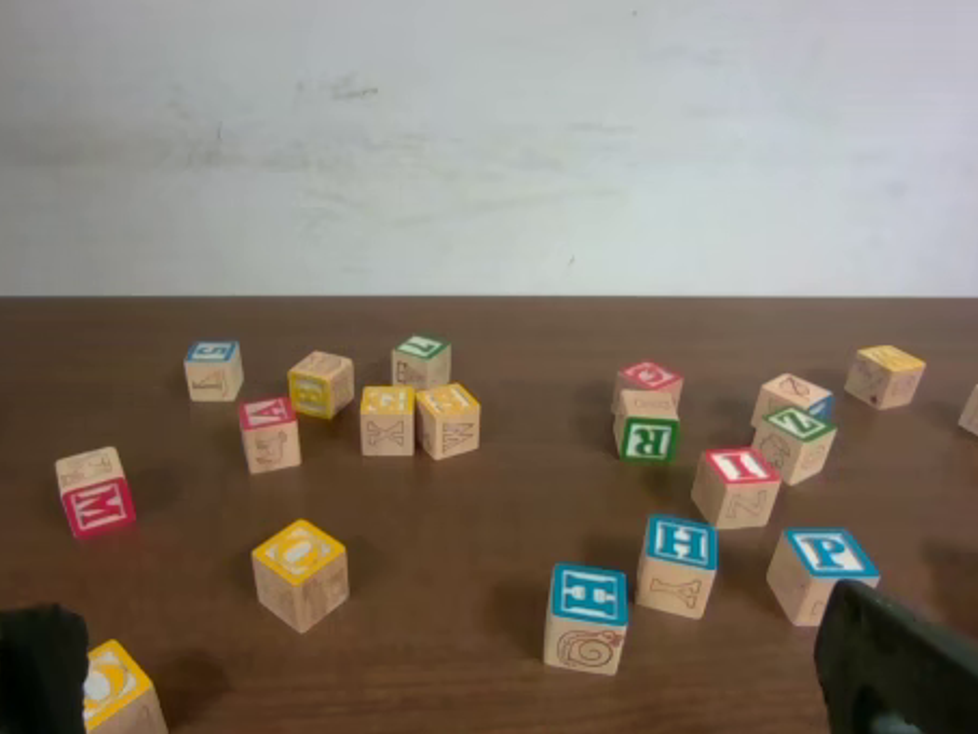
Someone behind the camera is looking at the block at <296, 560>. Which way should they turn their head to see the cube at <821, 558>, left or right?
Right

Turning the picture 90 degrees clockwise into portrait, which half would hold the cube at <821, 558>, the bottom or top?
Bottom

Taking rightward in the camera view as positive, is the sideways position of the block at <296, 560> minus that of the gripper negative or positive?
Negative

